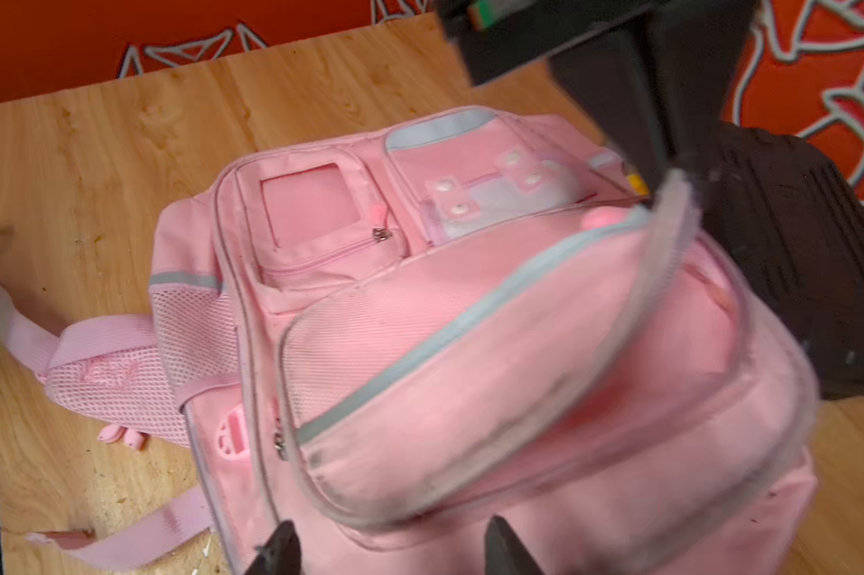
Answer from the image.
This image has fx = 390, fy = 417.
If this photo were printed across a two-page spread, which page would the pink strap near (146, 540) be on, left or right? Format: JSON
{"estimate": "left"}
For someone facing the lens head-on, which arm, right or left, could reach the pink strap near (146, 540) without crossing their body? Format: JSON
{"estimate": "right"}
